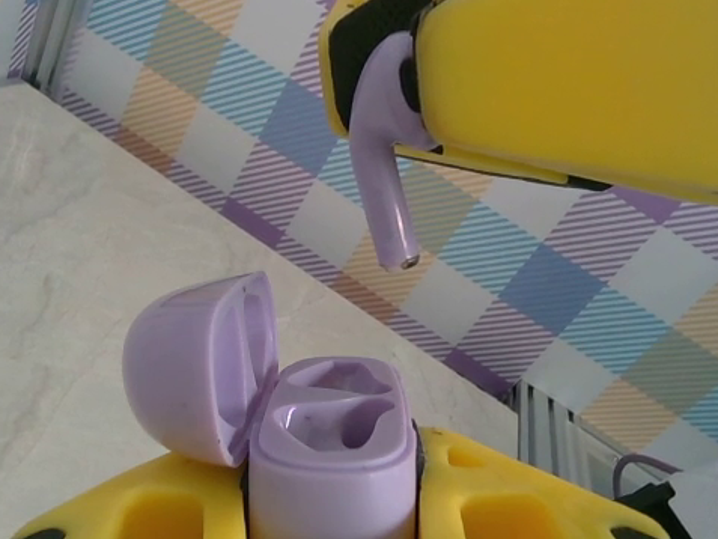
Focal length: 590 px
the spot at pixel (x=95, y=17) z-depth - 71.2cm
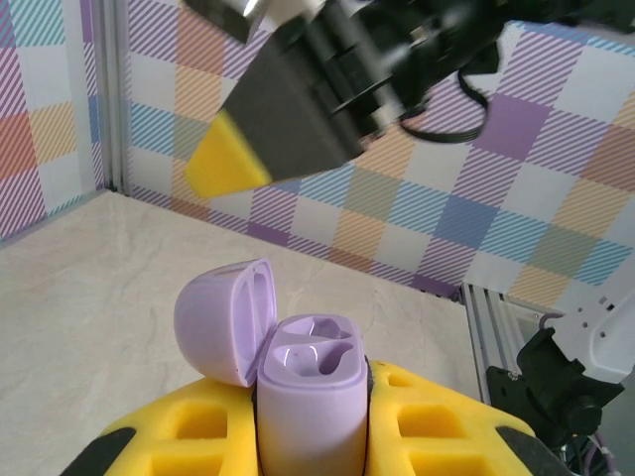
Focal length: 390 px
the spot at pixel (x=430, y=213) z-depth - 70.9cm
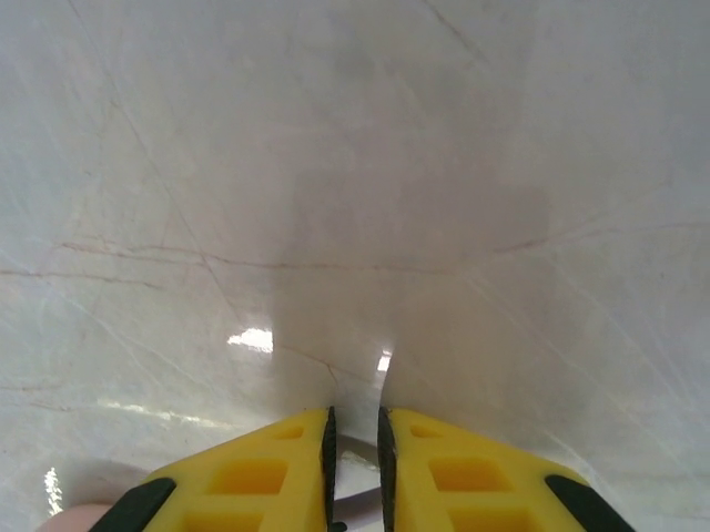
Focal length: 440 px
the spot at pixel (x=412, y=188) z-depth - 7.1cm
